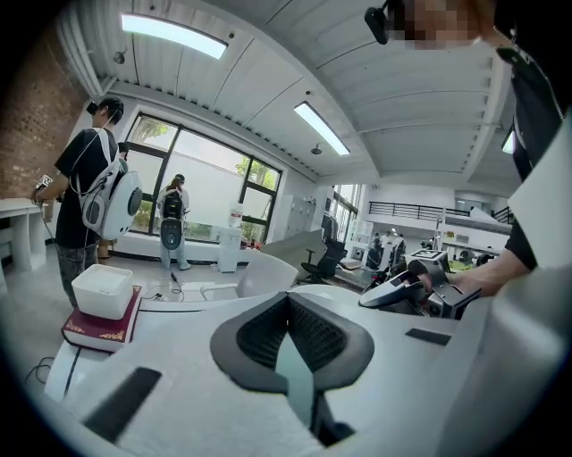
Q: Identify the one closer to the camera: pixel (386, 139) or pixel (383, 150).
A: Pixel (386, 139), by the look of it.
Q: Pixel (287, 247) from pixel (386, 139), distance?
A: That's roughly 2.84 m.
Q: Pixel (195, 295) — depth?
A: The depth is 1.47 m.
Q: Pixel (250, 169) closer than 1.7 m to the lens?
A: no
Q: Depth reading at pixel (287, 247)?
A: Roughly 2.94 m.
